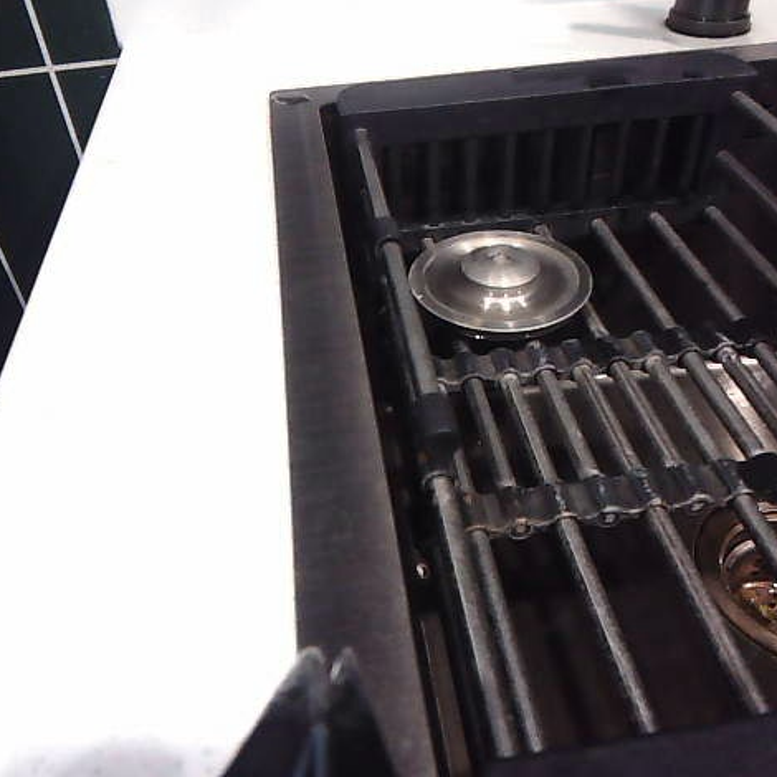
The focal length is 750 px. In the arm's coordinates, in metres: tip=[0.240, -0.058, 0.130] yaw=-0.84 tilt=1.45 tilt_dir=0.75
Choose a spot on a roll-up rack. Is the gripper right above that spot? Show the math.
Roll-up rack: at (633, 480)
Spot straight below the gripper: below the image
Error right in the image ≈ 0.085 m
Error up in the image ≈ 0.147 m
Image right, in the arm's axes = (cos(yaw), sin(yaw)) = (cos(-0.84), sin(-0.84)) = (0.667, -0.745)
Image up, in the arm's axes = (-sin(yaw), cos(yaw)) = (0.745, 0.667)
Move = error right * image right + error up * image up = 0.085 * (0.667, -0.745) + 0.147 * (0.745, 0.667) = (0.166, 0.035) m
Goal = tip + move = (0.240, -0.058) + (0.166, 0.035) = (0.406, -0.023) m
Length of the move = sqrt(0.166^2 + 0.035^2) = 0.170 m
Lined up (within 0.02 m)? 0.170 >= 0.02, so no
